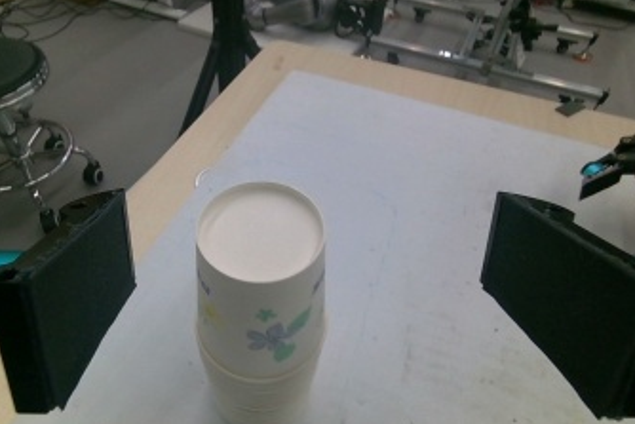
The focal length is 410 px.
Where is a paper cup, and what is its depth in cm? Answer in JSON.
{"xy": [259, 225], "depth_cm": 17.6}
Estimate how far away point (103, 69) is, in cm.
178.8
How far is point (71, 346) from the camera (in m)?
0.073
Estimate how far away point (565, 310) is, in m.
0.078
